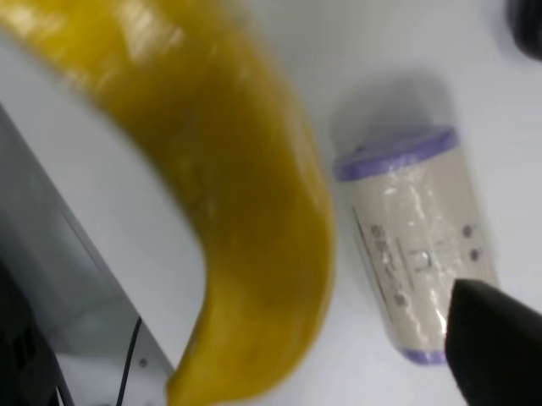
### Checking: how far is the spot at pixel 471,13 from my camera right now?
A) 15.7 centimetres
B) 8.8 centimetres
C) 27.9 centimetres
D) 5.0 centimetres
C) 27.9 centimetres

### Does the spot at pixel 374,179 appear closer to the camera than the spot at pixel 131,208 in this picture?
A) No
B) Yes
B) Yes

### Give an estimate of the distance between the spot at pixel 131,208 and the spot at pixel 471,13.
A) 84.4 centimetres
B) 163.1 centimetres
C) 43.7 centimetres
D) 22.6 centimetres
D) 22.6 centimetres

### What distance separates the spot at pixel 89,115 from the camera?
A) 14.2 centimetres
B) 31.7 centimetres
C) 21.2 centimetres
B) 31.7 centimetres

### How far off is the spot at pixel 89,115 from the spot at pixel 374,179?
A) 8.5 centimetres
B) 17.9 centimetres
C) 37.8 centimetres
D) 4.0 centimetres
B) 17.9 centimetres

